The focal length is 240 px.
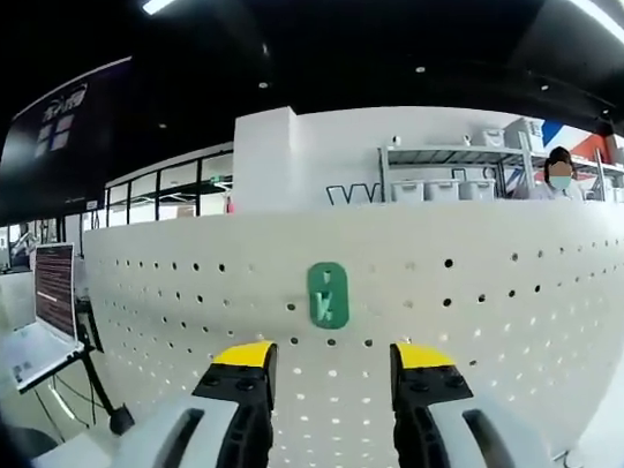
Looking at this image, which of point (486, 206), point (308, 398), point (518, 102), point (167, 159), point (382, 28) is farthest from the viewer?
point (167, 159)

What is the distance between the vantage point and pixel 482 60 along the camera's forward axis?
62.24 inches

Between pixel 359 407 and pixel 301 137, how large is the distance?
290.9cm

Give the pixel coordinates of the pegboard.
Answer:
(500, 304)

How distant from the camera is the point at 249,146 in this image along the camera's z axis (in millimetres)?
2659

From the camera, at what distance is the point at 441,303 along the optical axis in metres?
0.13

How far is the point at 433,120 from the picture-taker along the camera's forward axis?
236.8 centimetres

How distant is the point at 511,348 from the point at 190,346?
0.856ft

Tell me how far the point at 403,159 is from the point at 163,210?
398.4 cm

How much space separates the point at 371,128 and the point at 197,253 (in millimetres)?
2776

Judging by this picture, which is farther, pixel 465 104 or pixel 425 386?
pixel 465 104

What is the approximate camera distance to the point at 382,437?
14.4 cm

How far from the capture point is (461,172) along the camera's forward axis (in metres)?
2.36

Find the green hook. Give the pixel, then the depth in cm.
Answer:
[328, 295], 14.9 cm

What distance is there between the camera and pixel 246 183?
265.9 cm

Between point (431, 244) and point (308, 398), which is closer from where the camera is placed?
point (431, 244)

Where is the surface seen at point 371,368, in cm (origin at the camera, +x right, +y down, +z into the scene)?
(3.9, 9.2, 14.5)

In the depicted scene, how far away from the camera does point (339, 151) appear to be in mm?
2640

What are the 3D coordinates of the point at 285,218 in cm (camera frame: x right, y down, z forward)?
(-1.7, -1.0, 15.4)
